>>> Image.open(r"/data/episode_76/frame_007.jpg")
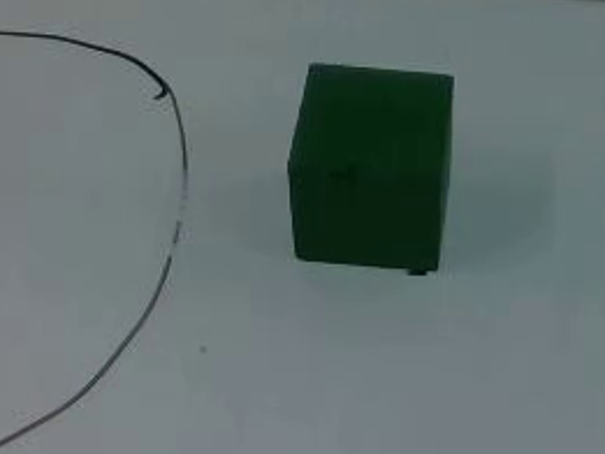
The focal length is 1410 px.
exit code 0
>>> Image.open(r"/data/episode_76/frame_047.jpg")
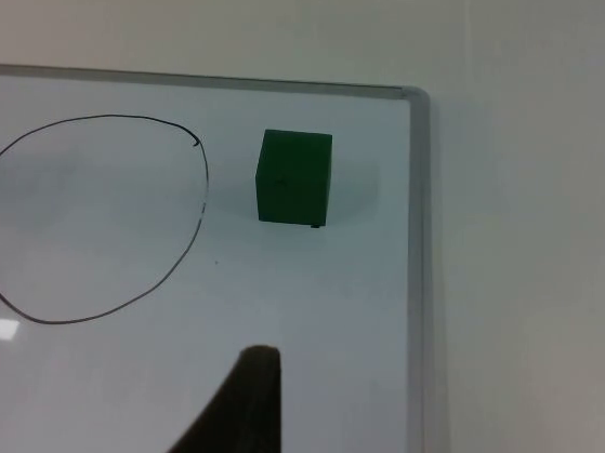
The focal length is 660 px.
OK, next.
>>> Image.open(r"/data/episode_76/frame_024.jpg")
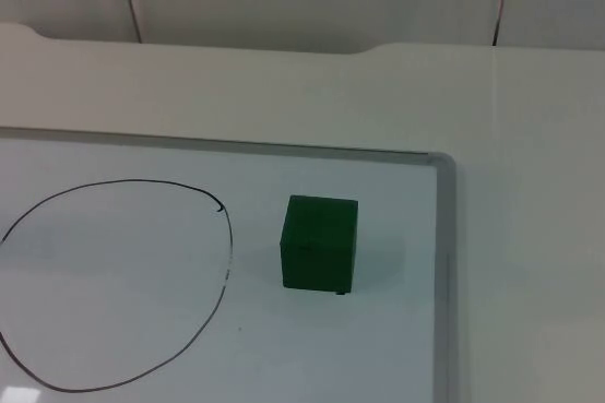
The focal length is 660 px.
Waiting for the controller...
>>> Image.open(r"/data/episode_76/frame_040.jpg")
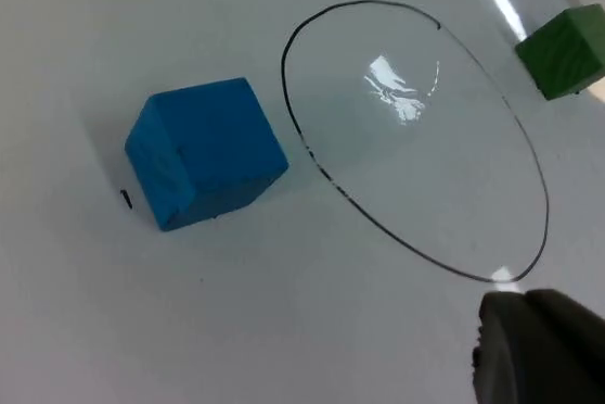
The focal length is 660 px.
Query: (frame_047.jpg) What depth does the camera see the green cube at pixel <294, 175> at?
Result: 0.449 meters
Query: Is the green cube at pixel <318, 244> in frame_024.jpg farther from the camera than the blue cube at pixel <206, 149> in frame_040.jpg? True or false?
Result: true
